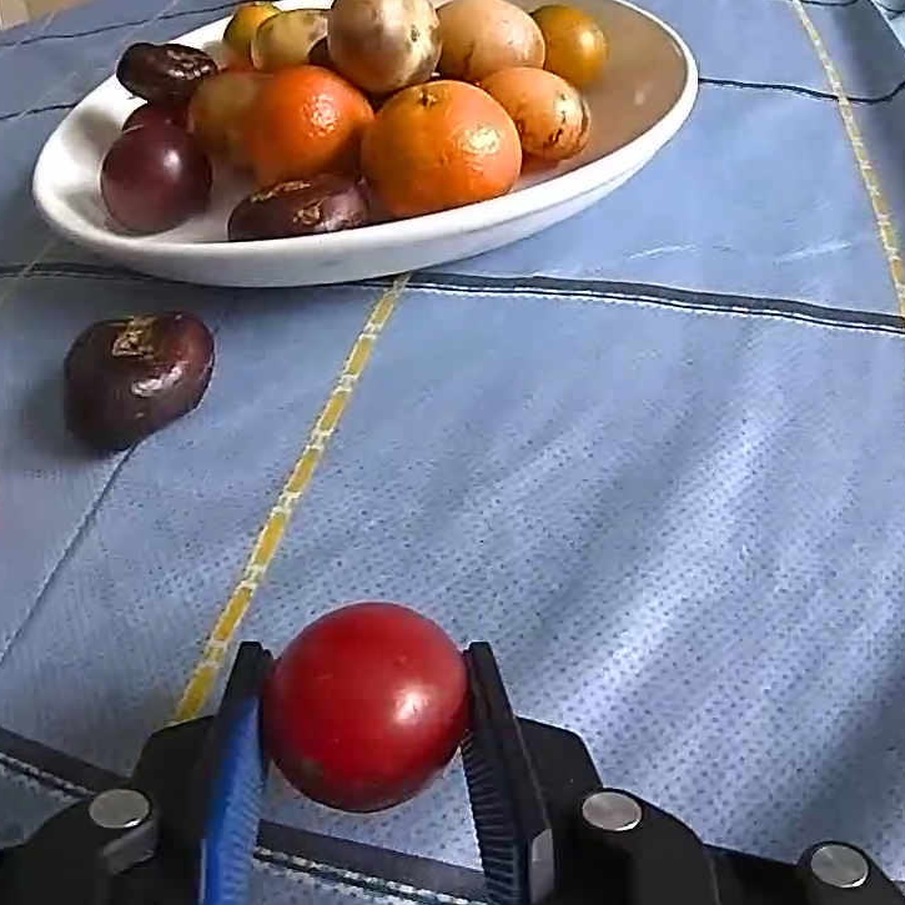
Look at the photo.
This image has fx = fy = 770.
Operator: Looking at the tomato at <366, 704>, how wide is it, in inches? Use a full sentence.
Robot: Measured across, the tomato at <366, 704> comes to 1.3 inches.
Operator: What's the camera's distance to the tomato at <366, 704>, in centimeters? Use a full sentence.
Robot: Looking through the camera, the tomato at <366, 704> is about 10.1 centimeters away.
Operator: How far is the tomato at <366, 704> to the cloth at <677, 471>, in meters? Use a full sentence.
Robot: From the tomato at <366, 704> to the cloth at <677, 471> it is 0.105 meters.
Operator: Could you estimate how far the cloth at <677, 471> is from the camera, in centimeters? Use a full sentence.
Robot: The cloth at <677, 471> appears at a camera distance of 17.0 centimeters.
